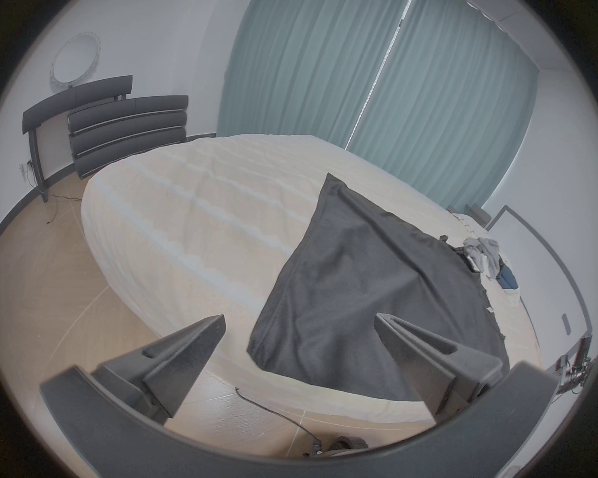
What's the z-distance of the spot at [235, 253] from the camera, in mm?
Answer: 170 mm, roughly.
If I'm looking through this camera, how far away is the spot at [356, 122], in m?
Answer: That's 1.274 m.
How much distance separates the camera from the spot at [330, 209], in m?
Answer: About 0.295 m.
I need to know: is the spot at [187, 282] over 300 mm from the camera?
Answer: no
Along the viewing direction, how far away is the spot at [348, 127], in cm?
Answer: It's 132.0 cm away.
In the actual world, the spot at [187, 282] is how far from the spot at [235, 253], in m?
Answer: Looks like 0.059 m.
